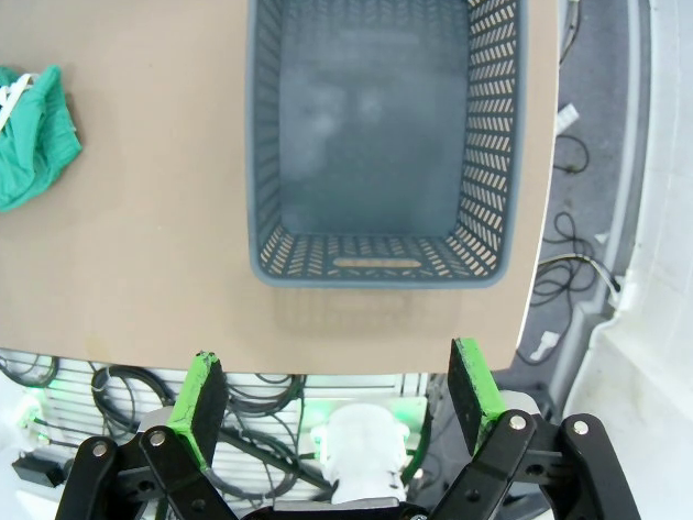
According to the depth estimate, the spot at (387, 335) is 0.48 metres from the camera.
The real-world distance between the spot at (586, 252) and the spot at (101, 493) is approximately 1.76 metres.
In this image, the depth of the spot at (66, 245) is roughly 0.44 metres.
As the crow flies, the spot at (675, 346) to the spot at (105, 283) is 1.62 metres.
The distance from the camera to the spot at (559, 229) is 1.45 metres.
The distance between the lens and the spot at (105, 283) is 0.46 metres.
